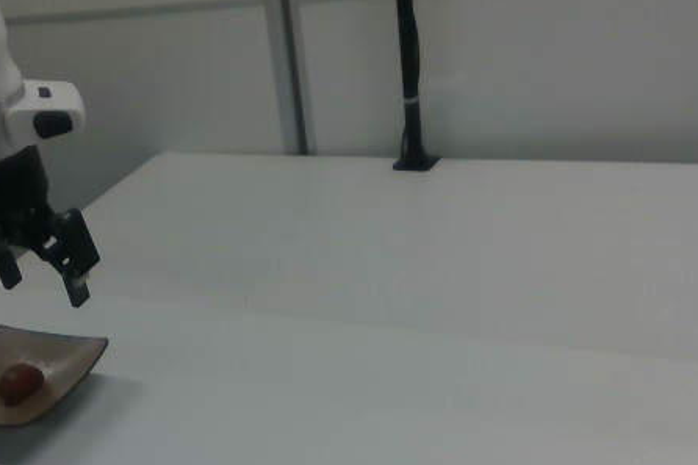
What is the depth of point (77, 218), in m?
0.869
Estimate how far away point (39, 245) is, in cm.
88.8
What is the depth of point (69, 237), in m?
0.864
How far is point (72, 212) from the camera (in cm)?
86.8
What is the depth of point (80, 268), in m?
0.881
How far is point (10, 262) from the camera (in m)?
0.967
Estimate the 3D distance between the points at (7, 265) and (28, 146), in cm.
15.2
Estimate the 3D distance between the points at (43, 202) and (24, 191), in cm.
2.5
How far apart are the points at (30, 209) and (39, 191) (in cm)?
1.8
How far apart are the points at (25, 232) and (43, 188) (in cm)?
4.5
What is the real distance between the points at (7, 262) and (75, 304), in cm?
9.6
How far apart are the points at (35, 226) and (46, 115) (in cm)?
10.9
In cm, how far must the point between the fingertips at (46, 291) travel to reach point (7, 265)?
4.9
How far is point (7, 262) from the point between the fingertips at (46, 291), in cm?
5.1
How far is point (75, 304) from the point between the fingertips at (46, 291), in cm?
5.1
